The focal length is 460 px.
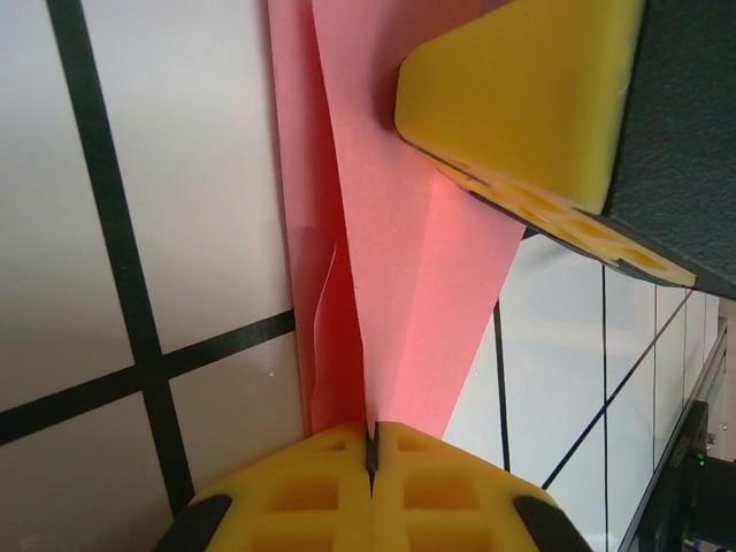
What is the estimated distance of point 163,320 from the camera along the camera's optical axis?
6.7 centimetres

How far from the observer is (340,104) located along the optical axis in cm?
8.2

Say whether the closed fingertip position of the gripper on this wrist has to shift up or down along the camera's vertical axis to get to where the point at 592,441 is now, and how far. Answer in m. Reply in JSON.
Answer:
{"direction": "down", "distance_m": 0.042}

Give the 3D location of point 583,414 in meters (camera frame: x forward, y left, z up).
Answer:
(0.201, -0.097, -0.061)

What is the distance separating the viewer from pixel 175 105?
66 millimetres

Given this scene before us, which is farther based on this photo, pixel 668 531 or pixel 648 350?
pixel 668 531

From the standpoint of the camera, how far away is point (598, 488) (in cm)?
22.5

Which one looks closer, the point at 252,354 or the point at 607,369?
the point at 252,354

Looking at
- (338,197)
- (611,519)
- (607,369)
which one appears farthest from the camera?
(611,519)

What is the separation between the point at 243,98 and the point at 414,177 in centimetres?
3.8

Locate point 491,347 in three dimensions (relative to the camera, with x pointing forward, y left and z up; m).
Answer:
(0.138, -0.038, -0.021)

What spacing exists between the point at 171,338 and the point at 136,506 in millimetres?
25

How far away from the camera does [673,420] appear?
0.35 m

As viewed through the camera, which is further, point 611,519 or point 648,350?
point 648,350

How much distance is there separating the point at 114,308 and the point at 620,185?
7.2 cm

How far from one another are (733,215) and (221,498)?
83mm

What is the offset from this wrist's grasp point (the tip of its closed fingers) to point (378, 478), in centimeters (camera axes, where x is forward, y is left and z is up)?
(-2.5, -0.1, 0.4)

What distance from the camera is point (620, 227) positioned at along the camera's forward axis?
2.61 inches

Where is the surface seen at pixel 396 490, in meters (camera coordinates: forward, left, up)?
(0.065, -0.004, -0.031)

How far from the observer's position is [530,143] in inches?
2.67

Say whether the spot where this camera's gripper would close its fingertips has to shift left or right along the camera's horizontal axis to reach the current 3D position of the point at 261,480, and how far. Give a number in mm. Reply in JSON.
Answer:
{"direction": "left", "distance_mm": 17}

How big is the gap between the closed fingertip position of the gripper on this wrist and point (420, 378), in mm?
21

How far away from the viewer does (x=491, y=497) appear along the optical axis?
0.207 feet

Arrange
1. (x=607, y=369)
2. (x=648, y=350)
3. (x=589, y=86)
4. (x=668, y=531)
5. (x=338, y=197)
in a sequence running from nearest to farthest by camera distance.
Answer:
(x=589, y=86)
(x=338, y=197)
(x=607, y=369)
(x=648, y=350)
(x=668, y=531)

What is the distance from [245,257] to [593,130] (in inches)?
2.21

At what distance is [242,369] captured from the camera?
77mm
